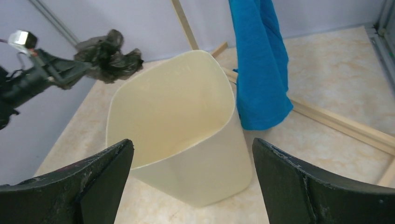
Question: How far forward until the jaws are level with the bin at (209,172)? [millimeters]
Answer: approx. 52 millimeters

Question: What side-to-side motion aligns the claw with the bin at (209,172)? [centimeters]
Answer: right by 2.2 centimeters

